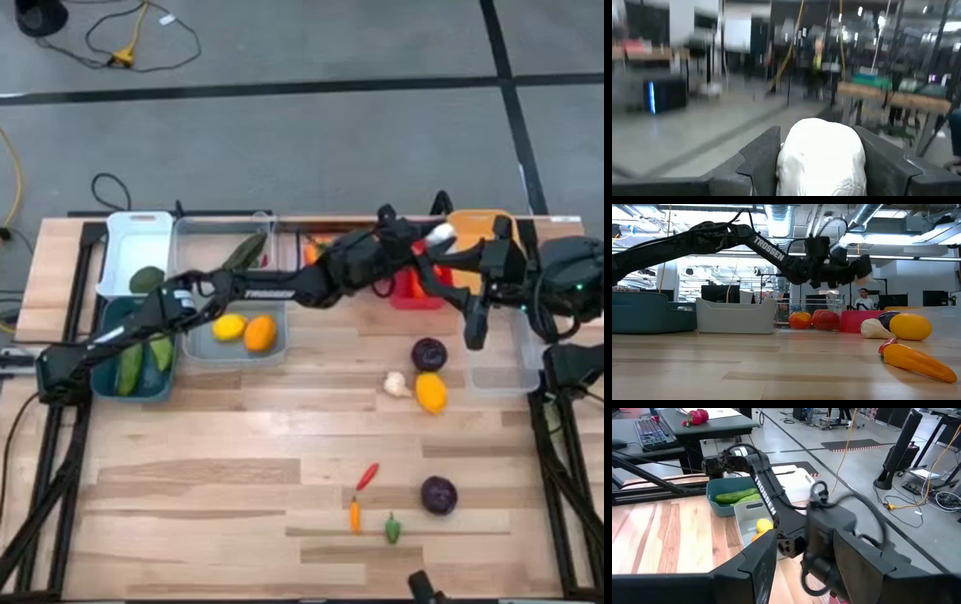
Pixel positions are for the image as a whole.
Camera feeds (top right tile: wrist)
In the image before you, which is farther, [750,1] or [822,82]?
[750,1]

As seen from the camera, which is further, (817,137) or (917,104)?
(917,104)

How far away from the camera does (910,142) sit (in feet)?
7.076

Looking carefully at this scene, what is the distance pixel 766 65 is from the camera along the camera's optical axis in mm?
4545

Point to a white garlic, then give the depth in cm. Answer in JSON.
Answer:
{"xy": [821, 165], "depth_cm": 7.6}

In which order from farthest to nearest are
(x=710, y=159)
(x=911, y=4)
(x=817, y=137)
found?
(x=911, y=4), (x=710, y=159), (x=817, y=137)

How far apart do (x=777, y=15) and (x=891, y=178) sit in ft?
15.154

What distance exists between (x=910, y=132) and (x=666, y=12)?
3.816 meters

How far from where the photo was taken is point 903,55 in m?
1.731

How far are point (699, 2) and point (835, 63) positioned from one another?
2.967 meters

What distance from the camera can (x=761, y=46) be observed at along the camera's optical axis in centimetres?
454.8

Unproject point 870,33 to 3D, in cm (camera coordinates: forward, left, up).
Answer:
(366.1, -153.6, 116.4)

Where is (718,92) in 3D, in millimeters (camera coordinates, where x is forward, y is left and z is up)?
(4090, 1318, 97)

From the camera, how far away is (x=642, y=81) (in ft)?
9.843

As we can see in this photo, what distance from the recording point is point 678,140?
232.6cm

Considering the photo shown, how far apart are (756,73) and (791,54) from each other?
0.951 m

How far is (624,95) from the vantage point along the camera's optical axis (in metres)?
3.026

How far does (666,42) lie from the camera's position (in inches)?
129.32
